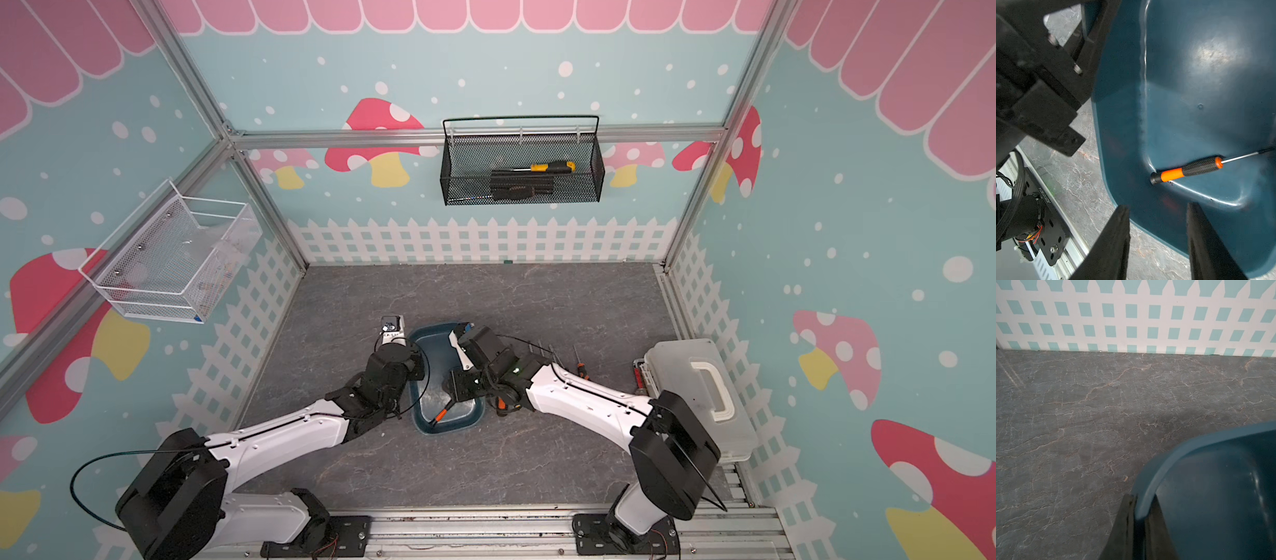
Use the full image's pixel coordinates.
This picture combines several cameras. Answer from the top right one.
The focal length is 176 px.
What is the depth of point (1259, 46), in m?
0.148
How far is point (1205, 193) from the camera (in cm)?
20.7
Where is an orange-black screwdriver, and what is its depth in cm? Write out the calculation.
Location: (1189, 168)
Edges: (1150, 179), (1270, 149)
Apparent size = sqrt((1270 - 1150)^2 + (179 - 149)^2) = 124 px
Real size ≈ 13.7 cm
Distance from the camera = focal length * real size / apparent size = 176 * 13.7 / 124 = 19.4 cm
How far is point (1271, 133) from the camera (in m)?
0.159
